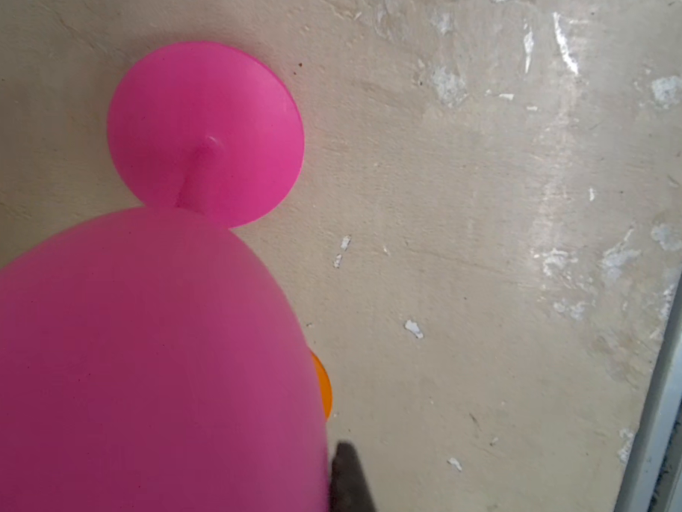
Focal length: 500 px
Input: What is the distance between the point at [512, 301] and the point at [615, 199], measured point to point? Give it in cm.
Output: 5.9 centimeters
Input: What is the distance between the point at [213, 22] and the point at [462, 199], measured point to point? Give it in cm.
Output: 12.2 centimeters
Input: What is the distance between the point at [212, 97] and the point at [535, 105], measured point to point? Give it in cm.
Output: 12.6 centimeters
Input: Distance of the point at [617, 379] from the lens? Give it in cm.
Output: 24.8 centimeters
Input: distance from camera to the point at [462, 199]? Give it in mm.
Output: 212 millimeters
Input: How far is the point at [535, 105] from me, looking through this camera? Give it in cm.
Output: 19.3 centimeters
